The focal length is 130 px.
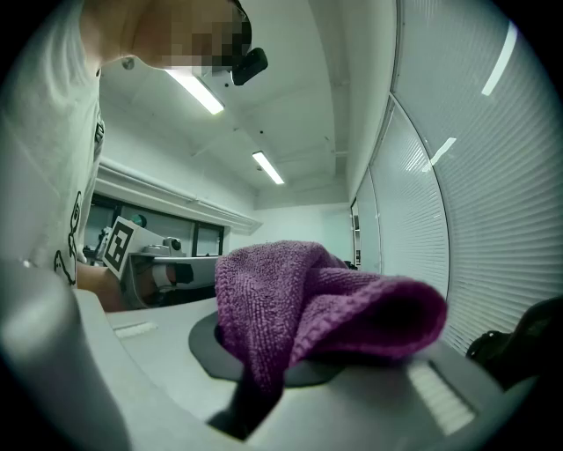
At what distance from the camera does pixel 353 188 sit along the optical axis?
109.33 inches

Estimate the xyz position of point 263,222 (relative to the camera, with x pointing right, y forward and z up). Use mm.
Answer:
(-507, 4403, -65)

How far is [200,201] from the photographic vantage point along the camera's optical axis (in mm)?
2222

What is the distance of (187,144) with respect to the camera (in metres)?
2.276

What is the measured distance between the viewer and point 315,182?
155.06 inches

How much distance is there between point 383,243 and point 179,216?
3.654 meters

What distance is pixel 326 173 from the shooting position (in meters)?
3.716

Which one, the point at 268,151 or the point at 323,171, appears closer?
the point at 268,151

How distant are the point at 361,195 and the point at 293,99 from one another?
2039mm

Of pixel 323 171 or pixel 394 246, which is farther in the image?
pixel 323 171

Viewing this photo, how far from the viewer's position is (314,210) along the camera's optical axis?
3.816 metres

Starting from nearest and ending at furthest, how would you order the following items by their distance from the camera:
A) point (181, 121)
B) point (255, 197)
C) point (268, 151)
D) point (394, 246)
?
point (394, 246) → point (181, 121) → point (268, 151) → point (255, 197)

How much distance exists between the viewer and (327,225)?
360.0 centimetres

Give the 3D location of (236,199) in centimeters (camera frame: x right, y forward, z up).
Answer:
(-123.1, 373.5, 60.7)

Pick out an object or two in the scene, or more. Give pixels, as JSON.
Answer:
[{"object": "purple cloth", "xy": [310, 310]}]

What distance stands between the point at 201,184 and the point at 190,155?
26.60 inches

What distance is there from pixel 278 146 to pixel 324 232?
249.7cm

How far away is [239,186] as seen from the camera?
386.6 cm
